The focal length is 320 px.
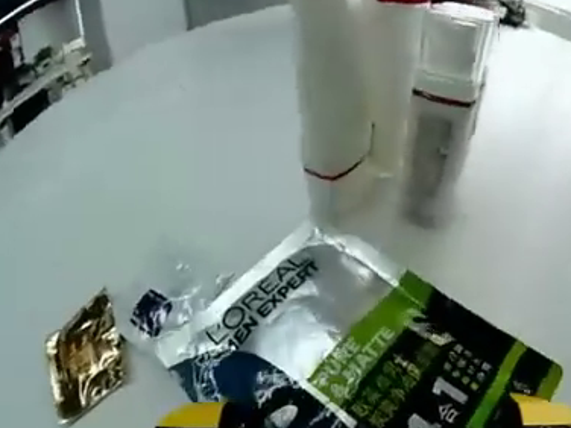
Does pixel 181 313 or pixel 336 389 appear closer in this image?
pixel 336 389

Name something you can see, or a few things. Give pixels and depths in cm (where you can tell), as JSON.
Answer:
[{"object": "tall white tube", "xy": [331, 46], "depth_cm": 11.9}, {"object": "round white table", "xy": [70, 181]}, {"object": "clear red-collared pump bottle", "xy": [407, 12]}, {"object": "gold sachet", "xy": [87, 355]}, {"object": "shorter white bottle", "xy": [448, 105], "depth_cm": 11.9}]

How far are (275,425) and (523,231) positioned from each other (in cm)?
18.2

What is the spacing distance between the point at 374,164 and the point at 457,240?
7.2 centimetres

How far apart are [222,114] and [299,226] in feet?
0.639

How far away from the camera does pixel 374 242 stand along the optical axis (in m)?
0.173

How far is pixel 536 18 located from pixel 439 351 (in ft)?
5.616

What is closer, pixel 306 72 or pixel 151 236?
pixel 306 72

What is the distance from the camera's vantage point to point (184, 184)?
24.4 centimetres

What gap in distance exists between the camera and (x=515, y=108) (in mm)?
292

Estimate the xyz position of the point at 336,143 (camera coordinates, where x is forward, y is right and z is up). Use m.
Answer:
(0.154, 0.024, 0.035)

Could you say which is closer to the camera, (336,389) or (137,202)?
(336,389)

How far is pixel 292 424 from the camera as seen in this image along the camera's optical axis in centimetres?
10.9

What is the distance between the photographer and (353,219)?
188 millimetres

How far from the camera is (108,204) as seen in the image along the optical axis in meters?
0.249

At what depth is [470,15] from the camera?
3.90 inches

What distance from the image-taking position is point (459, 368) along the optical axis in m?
0.112

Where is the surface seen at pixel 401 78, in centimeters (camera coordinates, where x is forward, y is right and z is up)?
(16.2, 6.1, 7.9)
